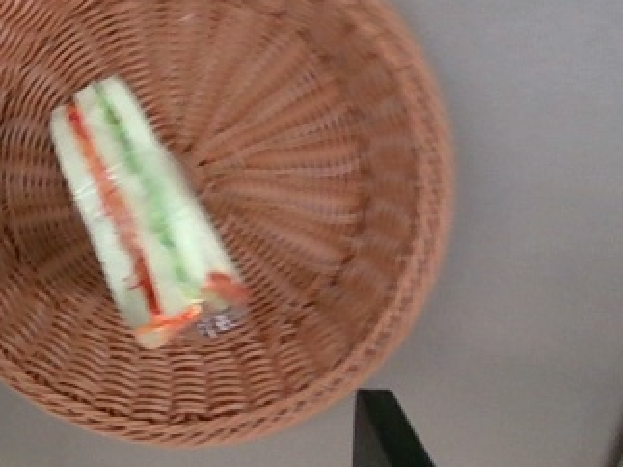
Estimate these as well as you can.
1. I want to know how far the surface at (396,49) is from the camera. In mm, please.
377 mm
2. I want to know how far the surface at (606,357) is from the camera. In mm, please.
490 mm
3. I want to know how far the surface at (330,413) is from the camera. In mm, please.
489 mm
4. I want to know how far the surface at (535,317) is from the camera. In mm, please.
481 mm
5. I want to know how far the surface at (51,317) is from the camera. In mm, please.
442 mm
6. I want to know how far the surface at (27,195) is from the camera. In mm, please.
429 mm
